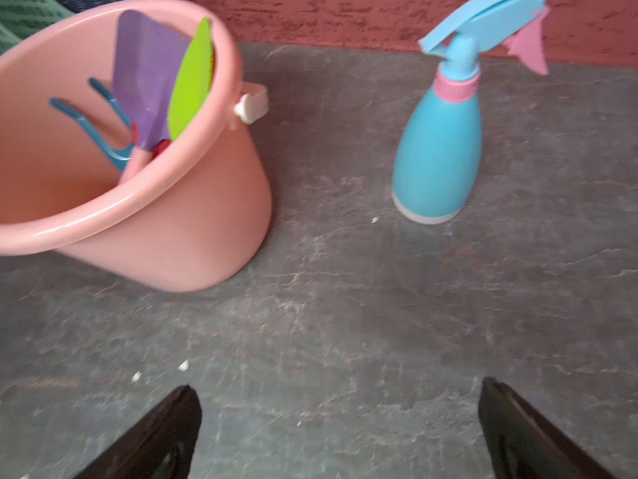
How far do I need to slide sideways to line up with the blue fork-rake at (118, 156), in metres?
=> 0.214 m left, more or less.
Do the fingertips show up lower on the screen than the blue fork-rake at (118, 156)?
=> Yes.
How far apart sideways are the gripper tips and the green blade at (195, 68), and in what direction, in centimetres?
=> Approximately 10.6 cm left.
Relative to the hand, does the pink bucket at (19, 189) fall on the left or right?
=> My answer: left.
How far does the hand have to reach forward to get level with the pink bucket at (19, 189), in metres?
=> Roughly 0.158 m.
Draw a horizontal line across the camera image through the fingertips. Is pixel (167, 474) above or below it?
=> Pixel (167, 474) appears below the fingertips in the camera image.
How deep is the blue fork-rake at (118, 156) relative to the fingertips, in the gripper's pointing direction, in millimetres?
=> 228 mm or so.
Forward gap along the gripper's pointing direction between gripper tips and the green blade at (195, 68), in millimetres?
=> Around 188 mm forward.
